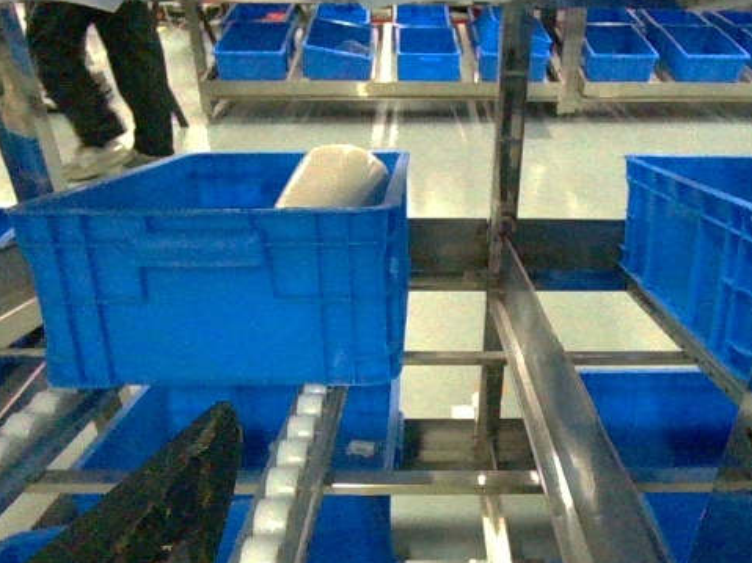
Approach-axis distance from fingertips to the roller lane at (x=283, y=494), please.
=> 23.3 cm.
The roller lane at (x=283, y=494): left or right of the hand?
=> Left.
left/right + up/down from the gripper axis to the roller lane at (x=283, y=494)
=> Left: 12.7 cm and down: 28.5 cm.
